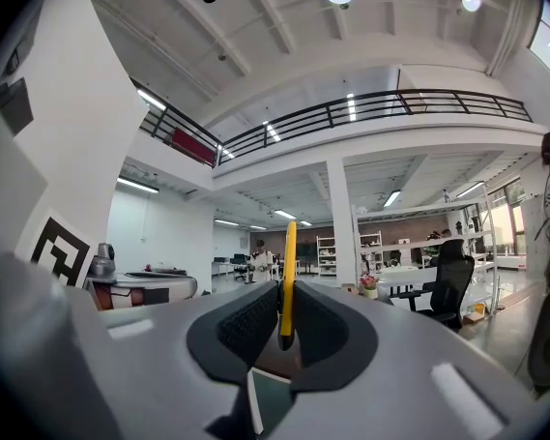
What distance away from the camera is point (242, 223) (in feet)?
18.16

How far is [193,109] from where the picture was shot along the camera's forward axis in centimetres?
388.2

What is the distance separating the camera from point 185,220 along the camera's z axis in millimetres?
3512

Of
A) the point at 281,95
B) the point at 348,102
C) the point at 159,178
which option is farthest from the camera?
the point at 281,95

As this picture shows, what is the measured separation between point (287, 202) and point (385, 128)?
317.5 centimetres

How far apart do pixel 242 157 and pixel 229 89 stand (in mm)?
3188

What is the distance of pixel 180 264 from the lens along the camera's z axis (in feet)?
10.70

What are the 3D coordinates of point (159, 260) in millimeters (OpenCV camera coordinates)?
(-2638, 929, 2836)

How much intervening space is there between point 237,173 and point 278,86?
231.8 centimetres

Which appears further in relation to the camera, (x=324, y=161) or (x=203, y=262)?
(x=203, y=262)

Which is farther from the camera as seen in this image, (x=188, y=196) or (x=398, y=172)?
(x=188, y=196)

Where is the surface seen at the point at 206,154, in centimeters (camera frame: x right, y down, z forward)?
(-157.3, -146.6, 299.8)

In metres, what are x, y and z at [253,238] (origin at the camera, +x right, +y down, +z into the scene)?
(-0.938, 0.807, 6.385)

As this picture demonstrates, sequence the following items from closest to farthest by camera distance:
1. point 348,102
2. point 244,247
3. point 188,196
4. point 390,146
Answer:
point 390,146, point 348,102, point 188,196, point 244,247

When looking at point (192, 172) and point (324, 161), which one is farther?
point (192, 172)

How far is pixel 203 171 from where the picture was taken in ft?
8.80

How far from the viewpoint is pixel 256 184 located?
8.172ft

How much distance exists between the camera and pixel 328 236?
5.67 metres

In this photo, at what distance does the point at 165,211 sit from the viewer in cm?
309.5

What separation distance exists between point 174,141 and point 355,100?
11.179 feet

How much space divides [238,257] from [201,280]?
188.2 cm

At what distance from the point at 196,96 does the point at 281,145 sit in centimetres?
398.2

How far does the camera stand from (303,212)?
5303 millimetres
